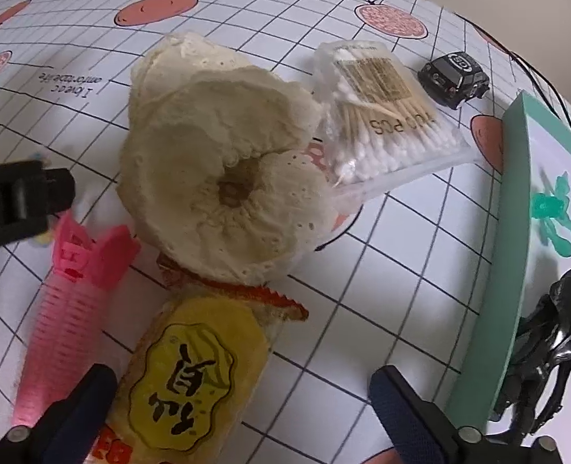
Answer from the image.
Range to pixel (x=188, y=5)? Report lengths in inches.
7.1 in from the camera.
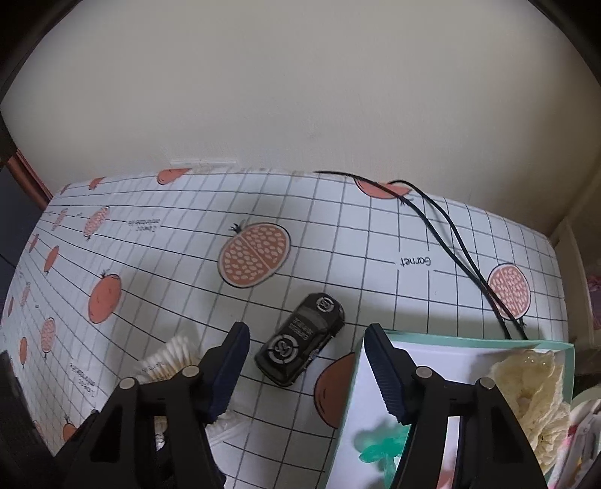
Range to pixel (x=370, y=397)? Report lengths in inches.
5.1 in from the camera.
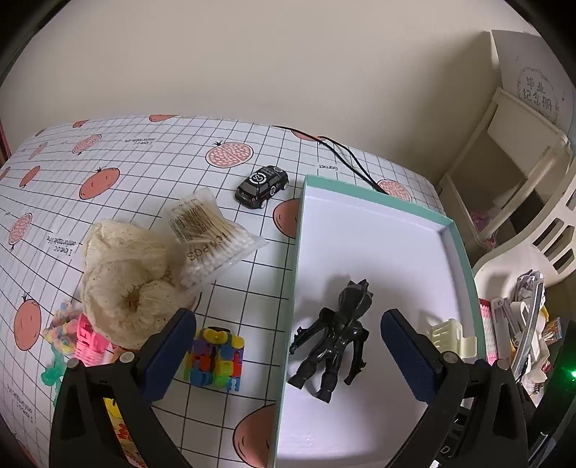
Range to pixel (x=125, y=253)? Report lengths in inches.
5.7 in from the camera.
